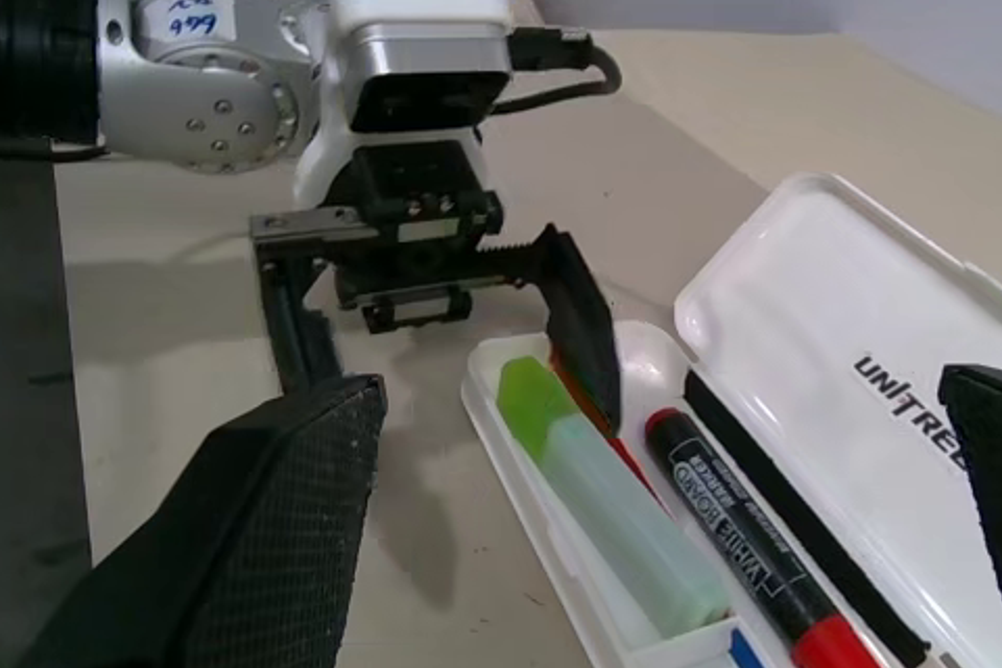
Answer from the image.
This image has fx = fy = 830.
Question: In this picture, how far from the camera is the pale lime-green marker located at x=679, y=589 (m)?
Answer: about 0.262 metres

Question: The red marker located at x=804, y=614 is how far from the camera (m)?
Answer: about 0.260 metres

Question: Report the point-to-point distance between the red marker located at x=804, y=614 and the pale lime-green marker located at x=679, y=589. I need it in m.
Answer: about 0.040 metres

Question: Find the true width of the pale lime-green marker located at x=679, y=589. I need it in m.
Answer: about 0.025 metres

